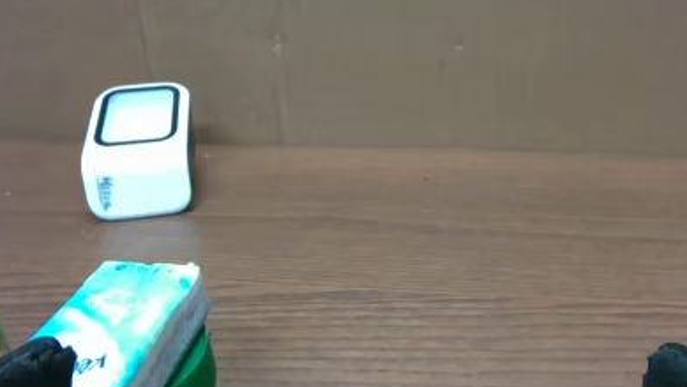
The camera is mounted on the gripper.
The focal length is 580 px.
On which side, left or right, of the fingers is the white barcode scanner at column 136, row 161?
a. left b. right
a
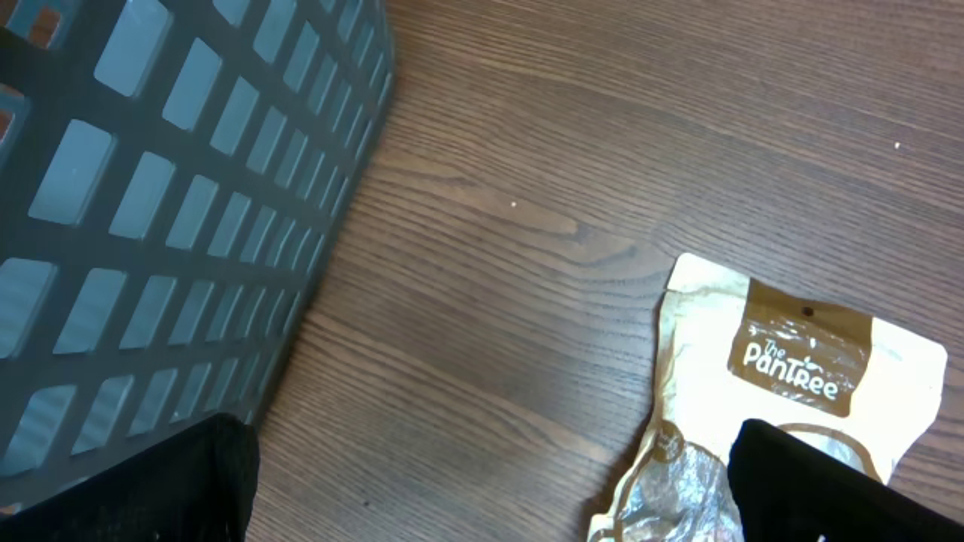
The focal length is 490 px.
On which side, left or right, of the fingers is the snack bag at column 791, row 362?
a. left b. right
b
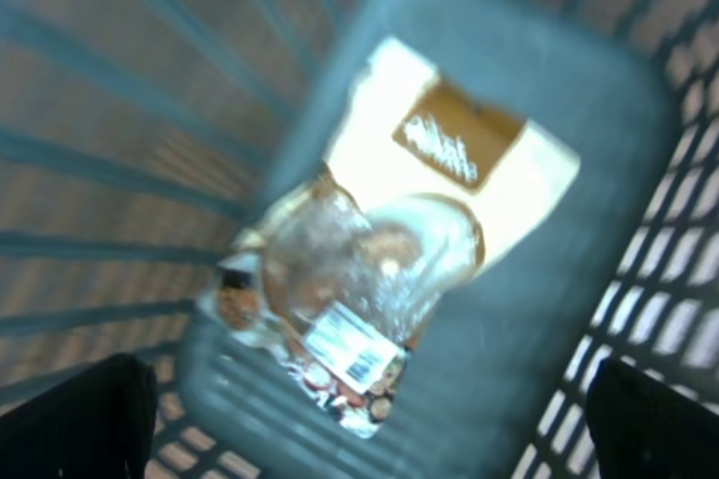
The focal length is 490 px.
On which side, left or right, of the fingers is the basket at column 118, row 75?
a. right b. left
b
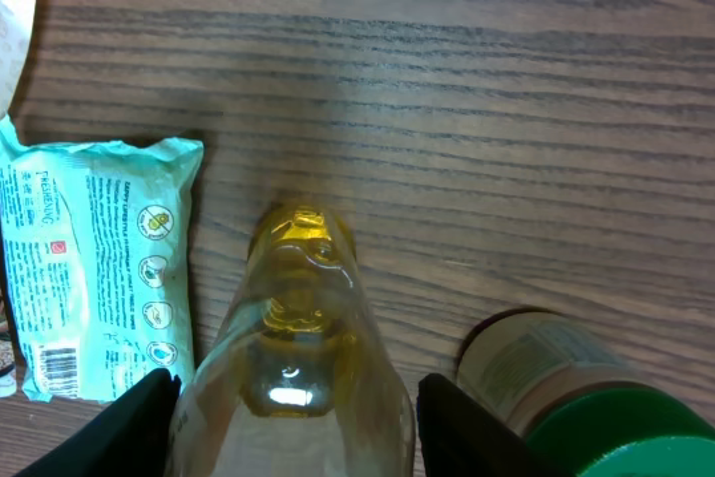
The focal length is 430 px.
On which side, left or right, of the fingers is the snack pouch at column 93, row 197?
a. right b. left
b
